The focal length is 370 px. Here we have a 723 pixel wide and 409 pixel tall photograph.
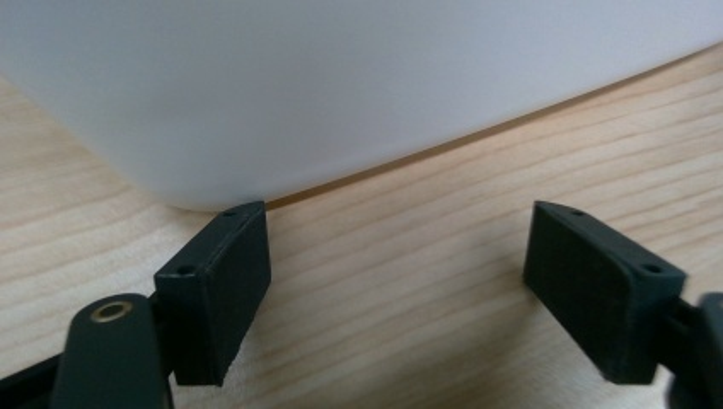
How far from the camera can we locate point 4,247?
108mm

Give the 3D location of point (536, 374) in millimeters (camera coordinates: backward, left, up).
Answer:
(-92, -44, -42)

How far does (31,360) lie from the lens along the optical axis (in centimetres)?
9.4

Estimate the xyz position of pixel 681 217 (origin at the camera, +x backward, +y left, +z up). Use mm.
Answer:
(-113, -98, -4)

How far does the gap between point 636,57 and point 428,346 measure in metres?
0.110

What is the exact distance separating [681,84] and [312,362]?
0.166 metres

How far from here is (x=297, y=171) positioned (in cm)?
9.0

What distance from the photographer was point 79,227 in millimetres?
111

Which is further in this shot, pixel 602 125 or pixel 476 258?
pixel 602 125

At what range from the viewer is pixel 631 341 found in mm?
62

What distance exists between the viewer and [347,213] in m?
0.114

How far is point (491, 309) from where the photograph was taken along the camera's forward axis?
3.93 inches

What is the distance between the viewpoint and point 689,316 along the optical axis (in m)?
0.059

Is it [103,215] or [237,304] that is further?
[103,215]

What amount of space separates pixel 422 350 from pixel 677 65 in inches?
5.97

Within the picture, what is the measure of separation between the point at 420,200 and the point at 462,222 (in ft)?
0.048

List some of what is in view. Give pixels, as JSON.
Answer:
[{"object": "white bin", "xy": [358, 84]}]
